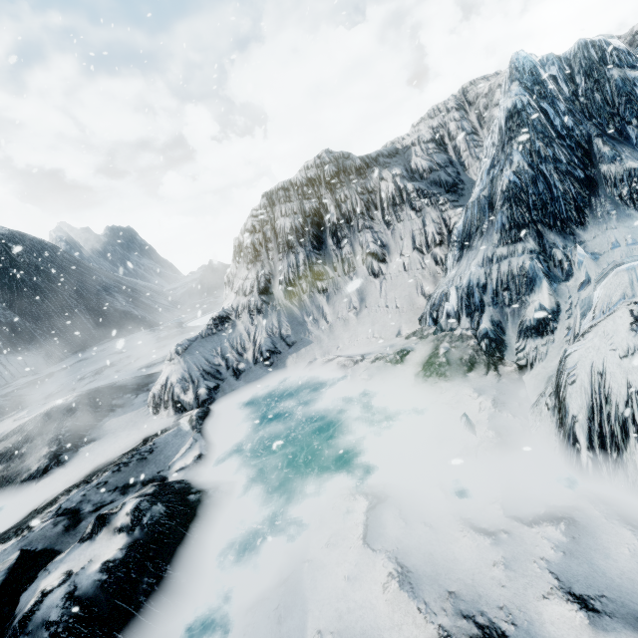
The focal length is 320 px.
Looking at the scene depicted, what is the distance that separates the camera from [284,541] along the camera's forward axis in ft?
11.0

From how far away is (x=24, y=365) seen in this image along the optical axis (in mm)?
19266

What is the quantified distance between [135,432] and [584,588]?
24.8 ft

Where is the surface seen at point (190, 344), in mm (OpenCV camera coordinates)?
(-3473, 689, 8648)

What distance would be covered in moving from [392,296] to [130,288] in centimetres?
2838

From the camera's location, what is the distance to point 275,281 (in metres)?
9.63

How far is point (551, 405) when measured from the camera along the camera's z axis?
11.4 feet

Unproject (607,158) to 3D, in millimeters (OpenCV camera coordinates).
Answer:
(5396, -3010, 5965)

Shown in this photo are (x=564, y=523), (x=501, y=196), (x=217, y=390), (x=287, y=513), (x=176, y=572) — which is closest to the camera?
(x=564, y=523)

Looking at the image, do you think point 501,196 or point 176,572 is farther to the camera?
point 501,196

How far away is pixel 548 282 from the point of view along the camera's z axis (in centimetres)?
505

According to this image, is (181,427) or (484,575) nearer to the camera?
(484,575)

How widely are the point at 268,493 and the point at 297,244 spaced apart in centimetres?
724

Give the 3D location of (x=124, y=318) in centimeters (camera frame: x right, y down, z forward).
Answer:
(-1525, -4, 2497)

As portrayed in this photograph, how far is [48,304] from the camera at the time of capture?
74.4ft

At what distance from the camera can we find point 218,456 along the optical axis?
5.17 metres

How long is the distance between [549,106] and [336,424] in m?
8.23

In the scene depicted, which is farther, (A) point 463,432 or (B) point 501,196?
(B) point 501,196

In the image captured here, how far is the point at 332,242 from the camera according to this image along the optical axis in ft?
31.9

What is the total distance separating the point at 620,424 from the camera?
284 cm

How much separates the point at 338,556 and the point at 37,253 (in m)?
32.1

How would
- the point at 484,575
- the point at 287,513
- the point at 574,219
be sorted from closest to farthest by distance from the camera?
the point at 484,575 < the point at 287,513 < the point at 574,219

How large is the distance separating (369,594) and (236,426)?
13.1 ft
